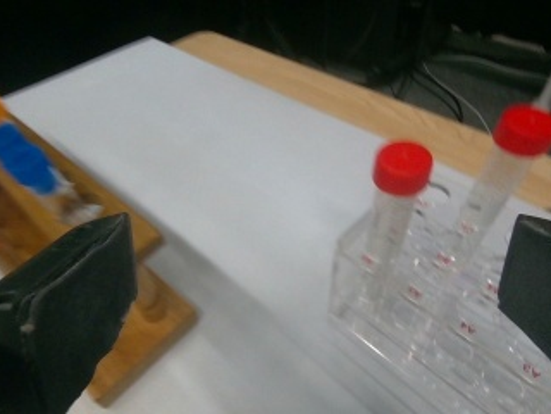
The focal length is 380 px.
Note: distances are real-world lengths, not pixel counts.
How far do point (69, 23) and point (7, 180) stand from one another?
1033 mm

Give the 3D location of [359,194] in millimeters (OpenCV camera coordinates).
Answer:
(68, -10, 303)

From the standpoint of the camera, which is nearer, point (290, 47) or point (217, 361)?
point (217, 361)

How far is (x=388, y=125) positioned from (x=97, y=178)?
0.29m

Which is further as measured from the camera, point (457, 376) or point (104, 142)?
point (104, 142)

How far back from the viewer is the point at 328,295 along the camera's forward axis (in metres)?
0.24

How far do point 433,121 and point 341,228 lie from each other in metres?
0.20

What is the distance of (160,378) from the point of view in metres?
0.21

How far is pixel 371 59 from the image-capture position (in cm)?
149.7

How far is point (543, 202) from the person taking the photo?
0.31 meters

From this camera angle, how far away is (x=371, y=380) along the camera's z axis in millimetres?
204

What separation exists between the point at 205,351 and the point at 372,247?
0.12m

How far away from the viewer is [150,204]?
12.16 inches

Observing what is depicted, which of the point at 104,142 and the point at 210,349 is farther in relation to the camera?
the point at 104,142

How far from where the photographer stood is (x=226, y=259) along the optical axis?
0.872 ft

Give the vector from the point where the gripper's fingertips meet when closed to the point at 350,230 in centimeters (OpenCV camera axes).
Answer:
(2.7, 0.5, 7.0)

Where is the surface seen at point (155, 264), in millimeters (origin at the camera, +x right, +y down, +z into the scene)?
(-85, 41, 266)

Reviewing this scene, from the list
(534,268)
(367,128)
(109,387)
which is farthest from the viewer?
(367,128)

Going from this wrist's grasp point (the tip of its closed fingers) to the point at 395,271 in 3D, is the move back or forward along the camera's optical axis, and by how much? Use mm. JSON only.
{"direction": "forward", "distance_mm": 58}

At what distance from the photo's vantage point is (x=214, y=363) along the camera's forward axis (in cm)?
21.6

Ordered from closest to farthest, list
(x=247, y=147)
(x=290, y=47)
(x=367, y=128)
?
(x=247, y=147), (x=367, y=128), (x=290, y=47)

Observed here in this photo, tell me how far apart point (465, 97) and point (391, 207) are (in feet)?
5.33

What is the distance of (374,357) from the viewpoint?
0.695ft

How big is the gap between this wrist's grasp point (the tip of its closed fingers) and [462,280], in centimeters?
9.2

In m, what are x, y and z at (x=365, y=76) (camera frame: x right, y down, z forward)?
(0.385, -0.553, 1.585)

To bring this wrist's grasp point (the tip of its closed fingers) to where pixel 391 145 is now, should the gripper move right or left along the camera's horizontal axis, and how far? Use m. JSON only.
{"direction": "right", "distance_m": 0.034}

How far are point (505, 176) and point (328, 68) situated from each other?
4.922ft
